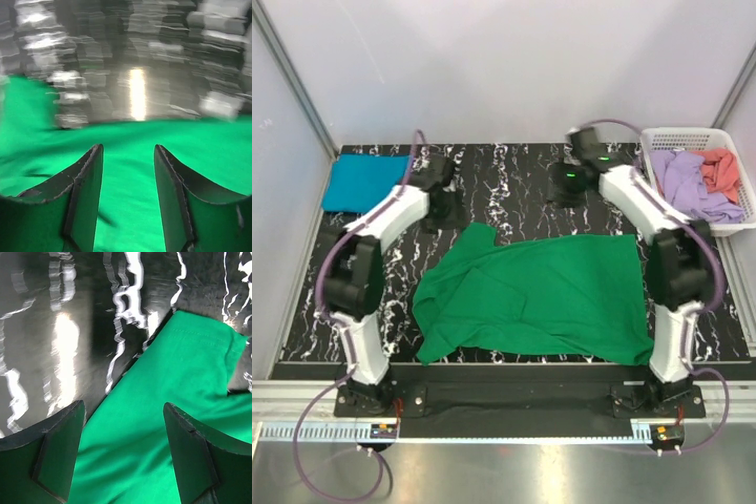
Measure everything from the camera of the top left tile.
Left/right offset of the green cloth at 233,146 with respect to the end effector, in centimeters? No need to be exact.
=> right: 11 cm
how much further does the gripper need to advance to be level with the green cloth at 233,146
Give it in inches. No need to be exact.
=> 2 in
